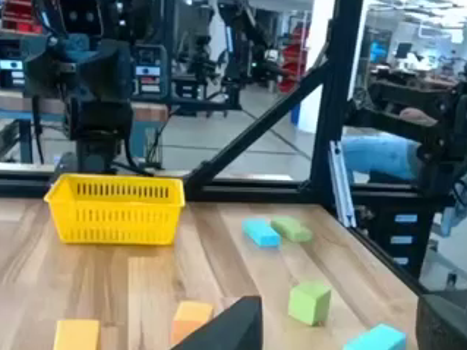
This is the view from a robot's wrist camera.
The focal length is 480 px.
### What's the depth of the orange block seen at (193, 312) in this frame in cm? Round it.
40 centimeters

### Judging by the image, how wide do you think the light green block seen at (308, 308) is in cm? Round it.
4 centimeters

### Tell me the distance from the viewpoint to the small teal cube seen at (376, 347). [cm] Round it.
41 centimeters

